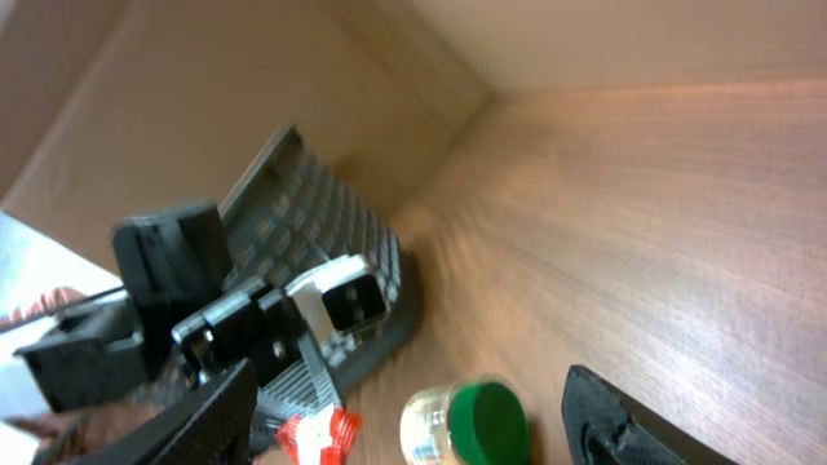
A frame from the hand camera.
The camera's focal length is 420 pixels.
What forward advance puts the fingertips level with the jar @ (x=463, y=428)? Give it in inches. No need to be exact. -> Approx. 5 inches
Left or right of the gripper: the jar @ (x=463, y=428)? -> Right
